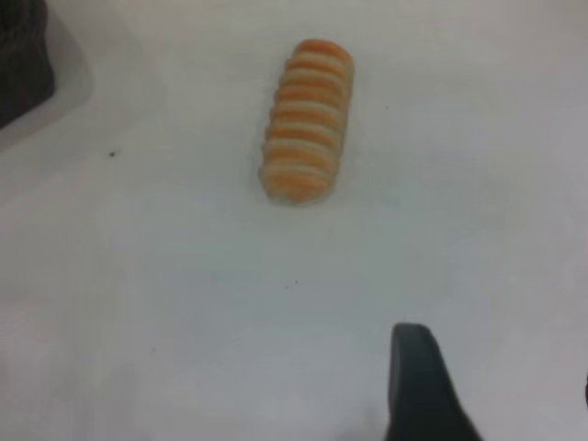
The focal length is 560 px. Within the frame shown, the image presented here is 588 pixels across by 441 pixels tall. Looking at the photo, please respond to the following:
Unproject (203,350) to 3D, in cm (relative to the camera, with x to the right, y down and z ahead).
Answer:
(-6.5, 9.5, 42.5)

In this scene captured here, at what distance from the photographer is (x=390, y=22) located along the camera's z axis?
530 millimetres

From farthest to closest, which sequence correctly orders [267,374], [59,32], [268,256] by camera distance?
[59,32] > [268,256] > [267,374]

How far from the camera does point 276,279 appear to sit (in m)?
0.44

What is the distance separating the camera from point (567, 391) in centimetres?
40.9

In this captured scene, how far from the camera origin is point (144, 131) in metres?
0.49

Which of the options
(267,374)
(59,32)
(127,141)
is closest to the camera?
(267,374)

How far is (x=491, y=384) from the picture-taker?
1.351ft

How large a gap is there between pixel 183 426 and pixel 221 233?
150 millimetres

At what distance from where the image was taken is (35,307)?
1.444 feet

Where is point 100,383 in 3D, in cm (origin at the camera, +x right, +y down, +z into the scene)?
(-14.0, 11.8, 41.8)

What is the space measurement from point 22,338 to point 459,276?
0.34m

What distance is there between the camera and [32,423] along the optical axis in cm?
40.9

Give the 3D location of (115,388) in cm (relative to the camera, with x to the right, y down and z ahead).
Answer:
(-12.8, 12.1, 41.6)

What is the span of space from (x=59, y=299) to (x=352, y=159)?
0.26 metres

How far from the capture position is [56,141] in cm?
49.3

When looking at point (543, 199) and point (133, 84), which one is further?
point (133, 84)

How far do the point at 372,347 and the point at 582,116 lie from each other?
27.6cm

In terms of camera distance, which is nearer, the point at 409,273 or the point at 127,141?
the point at 409,273

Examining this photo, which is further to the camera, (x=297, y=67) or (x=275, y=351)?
(x=297, y=67)

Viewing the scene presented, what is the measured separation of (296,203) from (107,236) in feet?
0.52

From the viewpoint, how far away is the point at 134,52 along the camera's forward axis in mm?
523

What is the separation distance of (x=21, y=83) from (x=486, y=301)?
413mm
